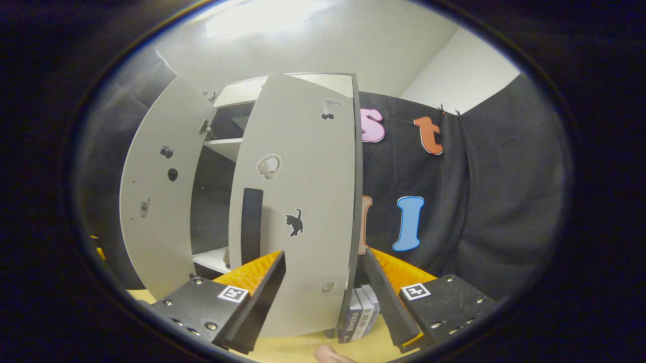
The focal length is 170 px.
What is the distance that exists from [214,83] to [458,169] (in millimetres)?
2438

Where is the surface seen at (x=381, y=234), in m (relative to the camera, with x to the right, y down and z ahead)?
(0.273, 0.263, 0.700)

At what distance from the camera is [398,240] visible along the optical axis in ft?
2.281

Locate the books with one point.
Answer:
[359, 312]

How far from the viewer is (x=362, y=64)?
1.472m

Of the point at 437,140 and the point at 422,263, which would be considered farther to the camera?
the point at 437,140

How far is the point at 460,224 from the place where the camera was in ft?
2.226

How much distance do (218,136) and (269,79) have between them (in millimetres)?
357

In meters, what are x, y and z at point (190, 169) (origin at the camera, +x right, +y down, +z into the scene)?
(-0.427, -0.057, 0.384)

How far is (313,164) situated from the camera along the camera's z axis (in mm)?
345

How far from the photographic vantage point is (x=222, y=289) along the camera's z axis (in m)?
0.062

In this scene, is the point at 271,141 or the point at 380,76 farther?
the point at 380,76

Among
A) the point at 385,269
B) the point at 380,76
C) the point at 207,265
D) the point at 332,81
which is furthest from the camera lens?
the point at 380,76

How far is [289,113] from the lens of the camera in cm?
33.2

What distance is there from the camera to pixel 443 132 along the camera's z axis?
0.780m

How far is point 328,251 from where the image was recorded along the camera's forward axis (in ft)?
1.088

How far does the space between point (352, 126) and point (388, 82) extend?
2.139 metres

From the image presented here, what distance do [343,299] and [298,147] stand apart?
0.441m
